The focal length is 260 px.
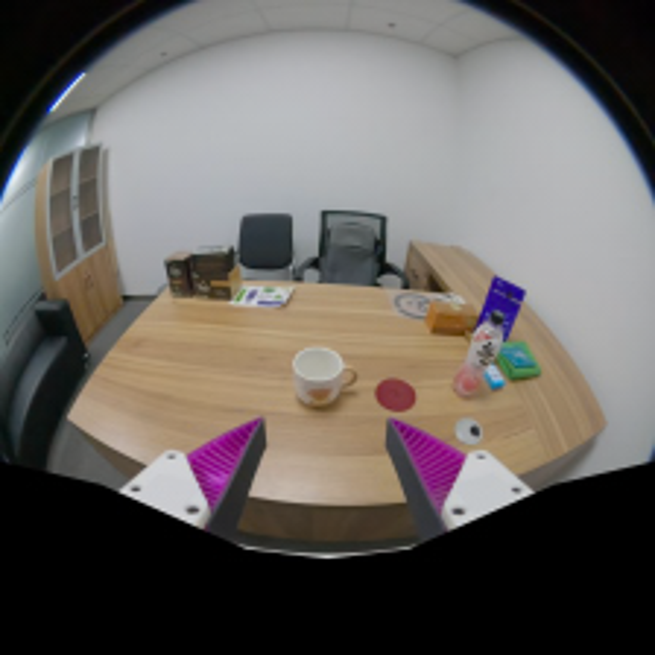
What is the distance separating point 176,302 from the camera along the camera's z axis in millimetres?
791

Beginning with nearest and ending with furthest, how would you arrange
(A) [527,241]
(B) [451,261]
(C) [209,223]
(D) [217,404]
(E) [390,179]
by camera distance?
(D) [217,404], (A) [527,241], (B) [451,261], (E) [390,179], (C) [209,223]

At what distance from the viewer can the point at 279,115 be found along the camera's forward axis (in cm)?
131.7

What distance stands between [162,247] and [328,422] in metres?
2.195

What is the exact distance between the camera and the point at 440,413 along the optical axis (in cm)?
47.7

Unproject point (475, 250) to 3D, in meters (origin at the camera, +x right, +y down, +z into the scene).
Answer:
(1.002, -0.522, 1.479)

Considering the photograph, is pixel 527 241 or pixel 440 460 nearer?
pixel 440 460

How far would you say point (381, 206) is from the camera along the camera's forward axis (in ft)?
5.631

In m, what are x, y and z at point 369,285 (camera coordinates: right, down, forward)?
(0.244, -0.242, 1.466)

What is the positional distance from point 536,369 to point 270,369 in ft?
2.413

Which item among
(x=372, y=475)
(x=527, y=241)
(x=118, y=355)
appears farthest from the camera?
(x=527, y=241)

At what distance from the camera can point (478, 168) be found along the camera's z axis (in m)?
1.246

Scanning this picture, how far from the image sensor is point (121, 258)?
1.849 meters

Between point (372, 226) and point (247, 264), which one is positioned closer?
point (372, 226)

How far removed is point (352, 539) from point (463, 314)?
0.847 m

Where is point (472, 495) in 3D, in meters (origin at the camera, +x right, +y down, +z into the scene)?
(0.052, 0.060, 0.064)

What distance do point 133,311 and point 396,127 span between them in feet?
9.078

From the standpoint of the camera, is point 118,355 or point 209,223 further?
point 209,223

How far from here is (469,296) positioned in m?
0.937

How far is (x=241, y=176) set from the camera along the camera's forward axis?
5.166 ft

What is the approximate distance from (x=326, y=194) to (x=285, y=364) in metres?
1.509

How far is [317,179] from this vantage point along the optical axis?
1613 millimetres

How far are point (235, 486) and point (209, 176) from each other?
208.7cm
